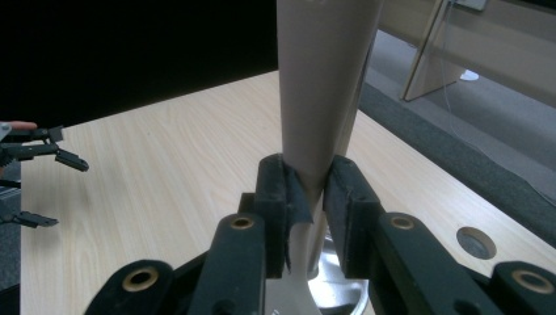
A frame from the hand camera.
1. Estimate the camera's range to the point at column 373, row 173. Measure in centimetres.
47.9 centimetres.
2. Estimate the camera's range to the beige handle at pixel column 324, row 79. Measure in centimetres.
6.5 centimetres.
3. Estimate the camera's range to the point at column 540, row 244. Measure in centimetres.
39.5 centimetres.
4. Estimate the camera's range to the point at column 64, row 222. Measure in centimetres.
38.8 centimetres.
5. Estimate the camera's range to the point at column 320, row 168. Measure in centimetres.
9.1 centimetres.
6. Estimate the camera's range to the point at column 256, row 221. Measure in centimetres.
7.0 centimetres.
